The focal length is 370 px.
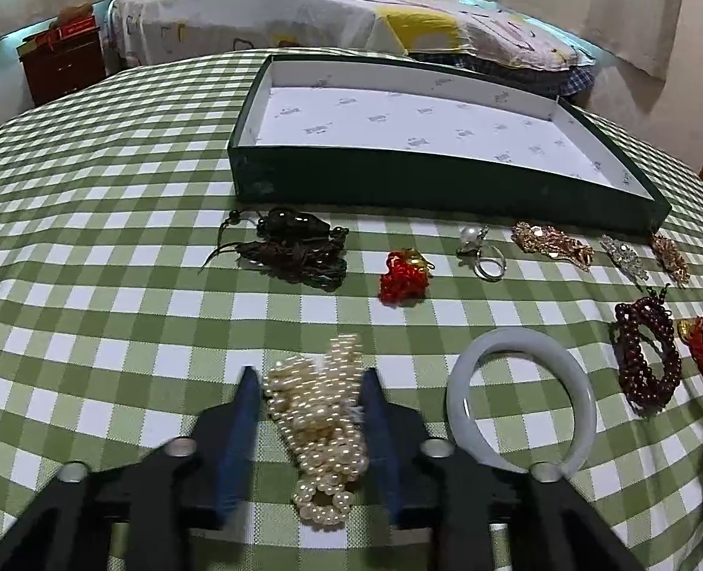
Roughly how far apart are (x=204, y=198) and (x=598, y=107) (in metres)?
1.884

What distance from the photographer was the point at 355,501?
0.103 meters

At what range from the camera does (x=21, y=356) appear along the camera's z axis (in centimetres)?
11.2

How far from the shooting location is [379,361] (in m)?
0.139

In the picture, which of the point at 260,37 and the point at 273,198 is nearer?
the point at 273,198

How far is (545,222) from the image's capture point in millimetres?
216

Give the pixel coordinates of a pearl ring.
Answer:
(483, 256)

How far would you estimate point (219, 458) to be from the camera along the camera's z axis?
7.1 centimetres

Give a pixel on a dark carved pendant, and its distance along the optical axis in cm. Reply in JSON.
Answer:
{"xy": [295, 247], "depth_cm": 16.2}

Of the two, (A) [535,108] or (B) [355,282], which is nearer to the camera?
(B) [355,282]

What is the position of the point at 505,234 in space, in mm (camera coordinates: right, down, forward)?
(91, -30, 201)

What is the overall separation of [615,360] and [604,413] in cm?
3.4

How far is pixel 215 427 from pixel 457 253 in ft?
0.477

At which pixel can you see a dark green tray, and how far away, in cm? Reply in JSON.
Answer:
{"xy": [442, 189], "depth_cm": 19.4}

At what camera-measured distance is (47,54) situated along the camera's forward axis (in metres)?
1.073

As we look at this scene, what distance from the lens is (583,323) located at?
0.162 metres

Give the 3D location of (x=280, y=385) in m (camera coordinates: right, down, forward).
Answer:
(-0.024, 0.034, 0.120)

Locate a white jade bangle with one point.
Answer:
[522, 408]

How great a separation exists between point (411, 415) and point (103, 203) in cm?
21.2

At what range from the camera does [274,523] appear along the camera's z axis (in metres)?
0.095

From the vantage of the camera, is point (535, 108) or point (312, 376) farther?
point (535, 108)
